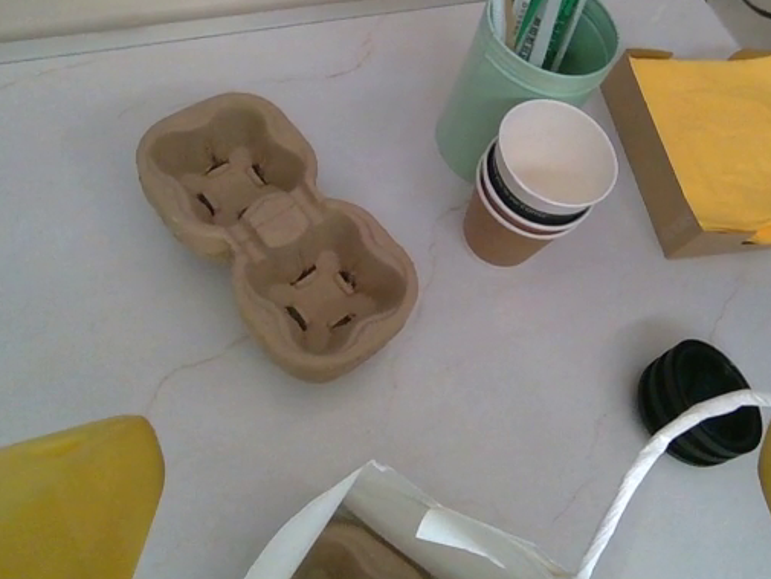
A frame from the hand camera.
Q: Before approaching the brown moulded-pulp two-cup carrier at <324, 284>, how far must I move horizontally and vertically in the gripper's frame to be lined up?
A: left by 3.7 in / down by 6.0 in
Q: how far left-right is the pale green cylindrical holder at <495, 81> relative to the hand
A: right by 1.1 in
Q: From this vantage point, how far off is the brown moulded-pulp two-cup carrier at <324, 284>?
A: 16.8 in
